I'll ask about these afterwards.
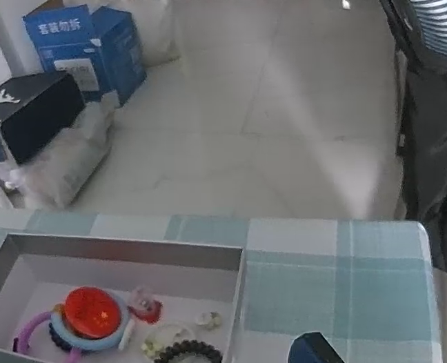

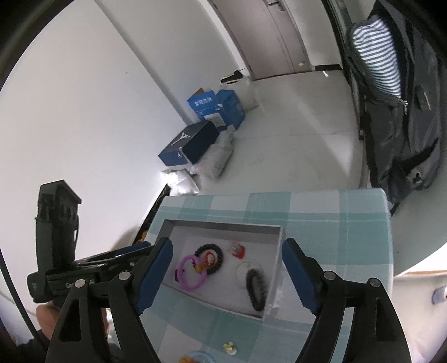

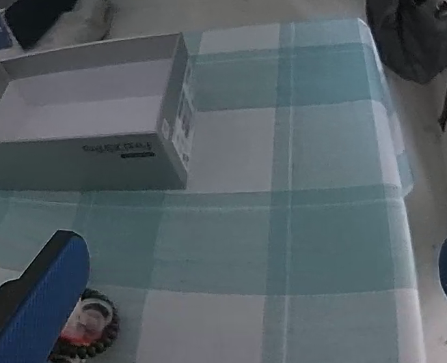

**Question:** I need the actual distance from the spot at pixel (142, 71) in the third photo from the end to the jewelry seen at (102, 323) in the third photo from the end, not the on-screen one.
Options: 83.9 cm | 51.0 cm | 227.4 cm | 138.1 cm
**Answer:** 138.1 cm

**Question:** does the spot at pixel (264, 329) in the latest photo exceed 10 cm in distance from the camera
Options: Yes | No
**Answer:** Yes

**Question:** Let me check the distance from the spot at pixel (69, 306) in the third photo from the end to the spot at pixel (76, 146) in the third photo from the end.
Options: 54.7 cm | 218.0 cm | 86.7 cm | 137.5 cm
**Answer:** 86.7 cm

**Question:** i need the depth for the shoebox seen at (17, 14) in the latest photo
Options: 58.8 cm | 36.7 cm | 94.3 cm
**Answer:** 94.3 cm

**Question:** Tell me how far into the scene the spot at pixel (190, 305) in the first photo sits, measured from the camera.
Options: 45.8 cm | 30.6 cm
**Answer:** 30.6 cm

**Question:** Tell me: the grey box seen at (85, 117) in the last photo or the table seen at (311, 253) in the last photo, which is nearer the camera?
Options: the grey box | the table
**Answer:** the table

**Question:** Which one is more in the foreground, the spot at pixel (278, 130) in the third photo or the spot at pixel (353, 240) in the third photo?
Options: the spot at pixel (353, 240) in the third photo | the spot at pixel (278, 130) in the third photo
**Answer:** the spot at pixel (353, 240) in the third photo

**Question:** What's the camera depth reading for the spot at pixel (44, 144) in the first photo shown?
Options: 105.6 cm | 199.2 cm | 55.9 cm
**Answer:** 105.6 cm

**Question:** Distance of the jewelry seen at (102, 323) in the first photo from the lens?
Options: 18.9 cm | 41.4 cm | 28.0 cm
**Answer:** 28.0 cm

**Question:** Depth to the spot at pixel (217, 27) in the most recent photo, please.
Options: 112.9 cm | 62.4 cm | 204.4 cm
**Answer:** 112.9 cm

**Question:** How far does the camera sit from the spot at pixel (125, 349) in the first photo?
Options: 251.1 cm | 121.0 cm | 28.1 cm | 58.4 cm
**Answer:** 28.1 cm

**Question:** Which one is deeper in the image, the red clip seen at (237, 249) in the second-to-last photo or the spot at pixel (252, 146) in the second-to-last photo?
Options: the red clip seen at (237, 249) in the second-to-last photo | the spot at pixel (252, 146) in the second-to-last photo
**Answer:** the spot at pixel (252, 146) in the second-to-last photo

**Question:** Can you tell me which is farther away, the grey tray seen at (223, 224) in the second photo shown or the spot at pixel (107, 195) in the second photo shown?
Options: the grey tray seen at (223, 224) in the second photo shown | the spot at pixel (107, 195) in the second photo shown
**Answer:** the spot at pixel (107, 195) in the second photo shown

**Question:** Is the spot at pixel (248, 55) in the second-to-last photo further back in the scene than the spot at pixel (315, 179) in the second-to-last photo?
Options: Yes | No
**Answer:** Yes

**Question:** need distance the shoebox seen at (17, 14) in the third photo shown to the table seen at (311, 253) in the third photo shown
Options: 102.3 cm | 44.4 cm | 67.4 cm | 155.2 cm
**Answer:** 102.3 cm

